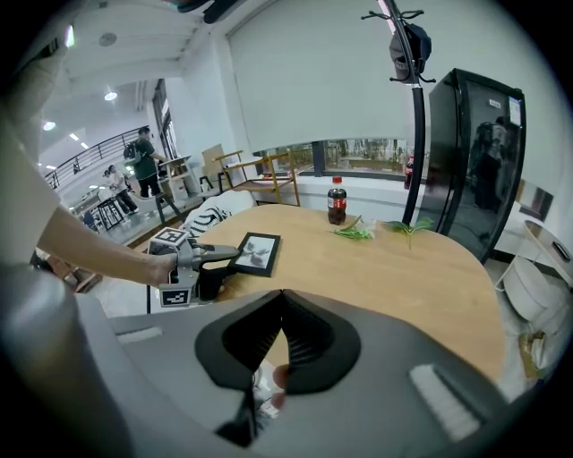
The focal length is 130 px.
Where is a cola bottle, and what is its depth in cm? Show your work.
Position in the image: (336, 199)
Edge pixels: (335, 224), (338, 176)
Size in pixels = sqrt((338 - 335)^2 + (224 - 176)^2) = 48 px
True size ≈ 15.1 cm
Distance = focal length * true size / size in pixels = 130 * 15.1 / 48 = 40.9 cm
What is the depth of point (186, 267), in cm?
20.7
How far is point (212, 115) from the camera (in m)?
1.414
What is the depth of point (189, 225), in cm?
103.5
